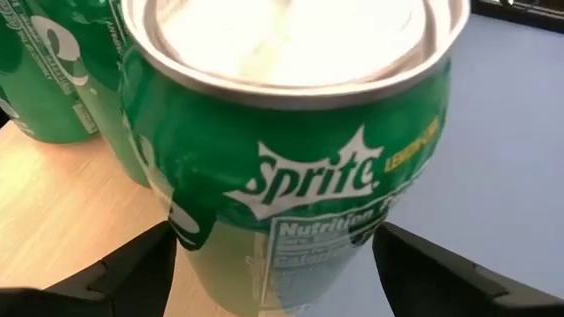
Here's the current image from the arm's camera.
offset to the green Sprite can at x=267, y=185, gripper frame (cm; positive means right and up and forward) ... (-0.7, 3.4, -3.9)
